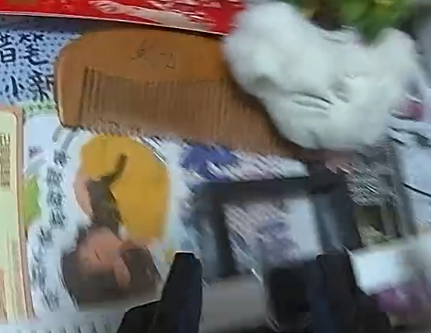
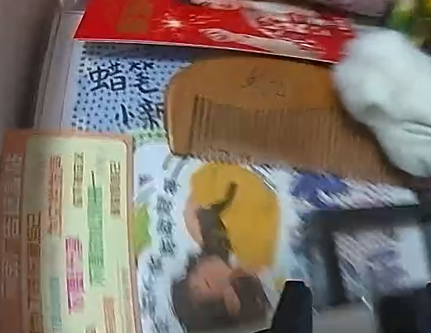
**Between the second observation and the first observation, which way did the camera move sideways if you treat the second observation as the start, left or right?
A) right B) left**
A

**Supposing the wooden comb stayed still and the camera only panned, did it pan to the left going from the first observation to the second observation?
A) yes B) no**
A

